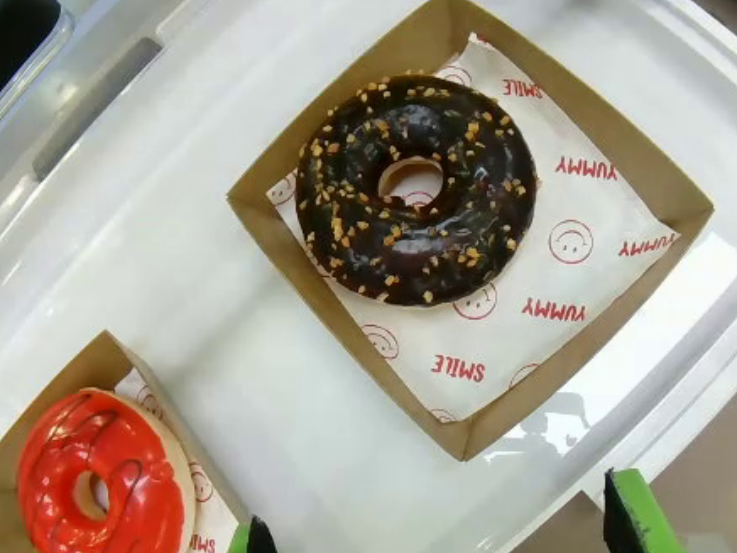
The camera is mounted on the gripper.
(1) For this photo, is the surface at (x=239, y=399) or the surface at (x=692, y=256) closer to the camera?
[1] the surface at (x=239, y=399) [2] the surface at (x=692, y=256)
Solution: [2]
(2) For this photo, is the surface at (x=70, y=198) or the surface at (x=646, y=100) closer to the camera?
[1] the surface at (x=646, y=100) [2] the surface at (x=70, y=198)
Solution: [1]
(3) Report the depth value at the surface at (x=521, y=403).
[1] 22.1 cm [2] 11.8 cm [3] 6.3 cm [4] 41.3 cm
Solution: [1]
(4) At what distance from the camera does the surface at (x=599, y=85) appear?
[1] 16.2 cm [2] 24.2 cm
Solution: [2]
